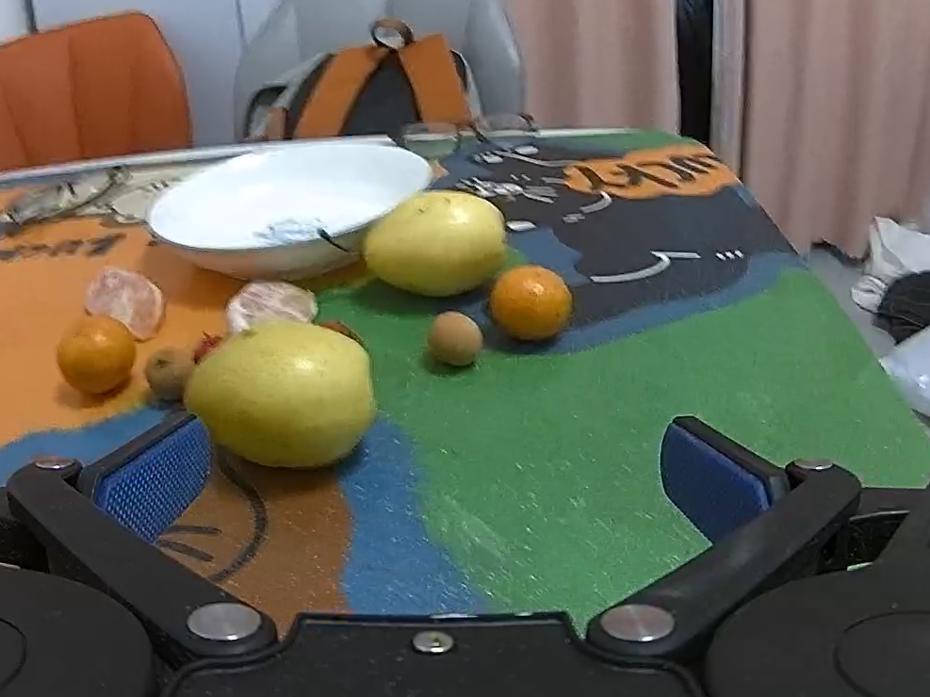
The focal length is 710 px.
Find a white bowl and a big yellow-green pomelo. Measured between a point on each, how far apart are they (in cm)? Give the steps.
White bowl: at (248, 218), depth ~ 53.0 cm
Big yellow-green pomelo: at (284, 392), depth ~ 25.7 cm
Offset in the image plane ~ 11.7 cm
Depth offset = 53.0 - 25.7 = 27.3 cm
Distance = sqrt(offset in the image plane**2 + depth offset**2) = sqrt(11.7**2 + 27.3**2) = 29.7 cm
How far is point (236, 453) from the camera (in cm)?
27.3
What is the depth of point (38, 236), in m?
0.569
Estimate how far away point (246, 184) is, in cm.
55.4
